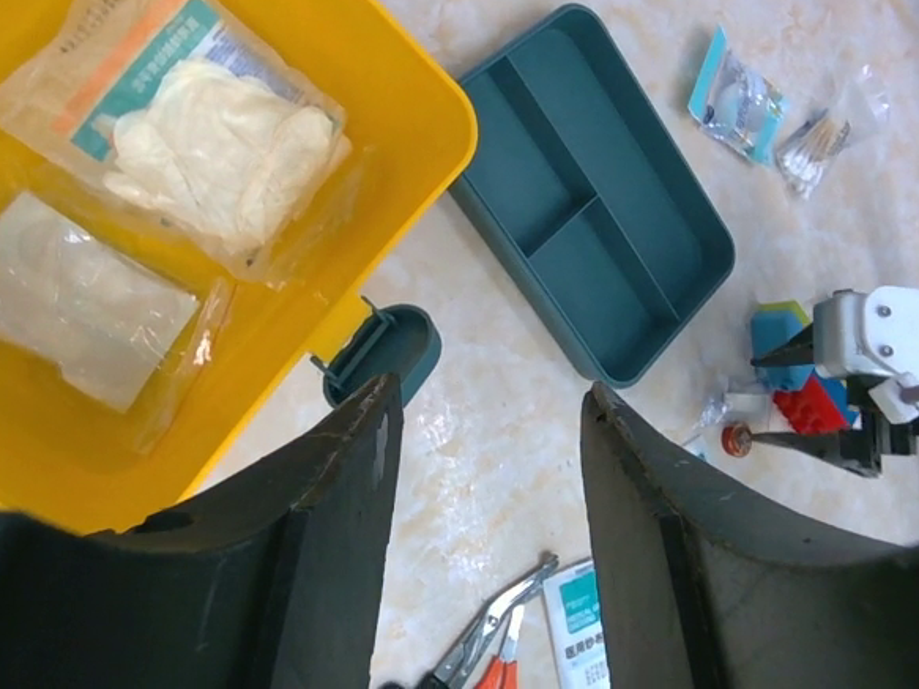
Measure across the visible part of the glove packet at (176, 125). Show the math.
True span ≈ 9.5 cm
Edges: (112, 206), (252, 31)
Span in pixels = √((252 - 112)² + (206 - 31)²) = 224 px
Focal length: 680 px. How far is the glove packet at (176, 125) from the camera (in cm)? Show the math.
Depth = focal length · true span / span in pixels = 680 · 9.5 / 224 = 28.8 cm
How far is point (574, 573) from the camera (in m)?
0.431
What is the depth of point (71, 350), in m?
0.295
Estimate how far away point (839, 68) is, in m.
0.612
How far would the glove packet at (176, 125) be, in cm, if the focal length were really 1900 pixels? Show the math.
Depth = focal length · true span / span in pixels = 1900 · 9.5 / 224 = 80.6 cm
